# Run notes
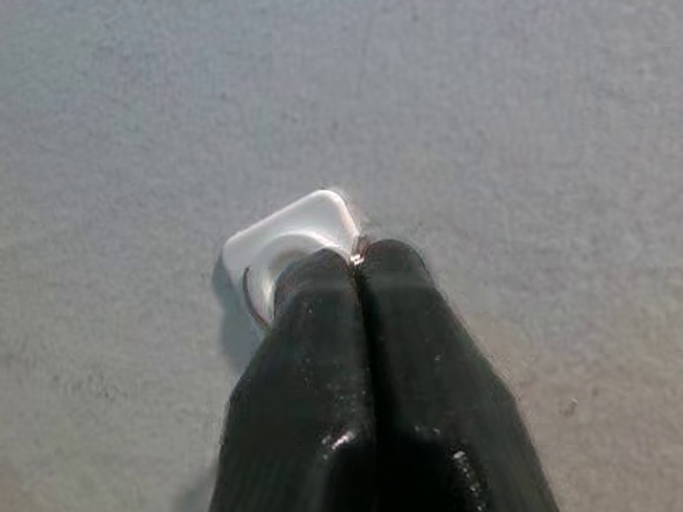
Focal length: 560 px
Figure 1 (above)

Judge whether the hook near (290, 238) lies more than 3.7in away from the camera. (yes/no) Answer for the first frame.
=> Yes
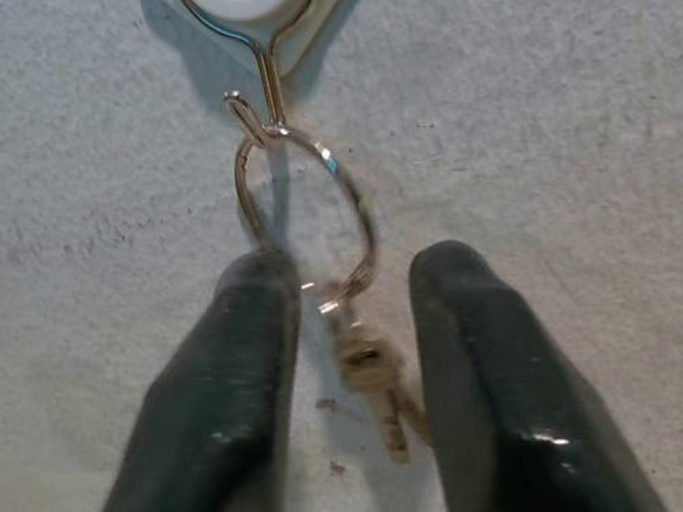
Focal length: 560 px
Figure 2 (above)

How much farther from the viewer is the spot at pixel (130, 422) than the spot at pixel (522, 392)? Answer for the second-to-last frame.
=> Looks like 1.8in.
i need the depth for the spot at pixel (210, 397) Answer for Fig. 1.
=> I'd estimate 7.1in.
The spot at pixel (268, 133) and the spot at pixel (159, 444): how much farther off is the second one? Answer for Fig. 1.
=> Roughly 1.2in farther from the camera.
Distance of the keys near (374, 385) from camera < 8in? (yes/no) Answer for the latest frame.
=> Yes
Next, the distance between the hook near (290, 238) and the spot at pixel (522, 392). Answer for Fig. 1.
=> Roughly 2.9in.
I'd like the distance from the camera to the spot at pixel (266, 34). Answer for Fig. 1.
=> Roughly 6.2in from the viewpoint.
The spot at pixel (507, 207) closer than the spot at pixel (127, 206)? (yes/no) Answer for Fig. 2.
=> Yes
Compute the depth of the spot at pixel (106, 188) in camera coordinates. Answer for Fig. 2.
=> 6.1in, roughly.
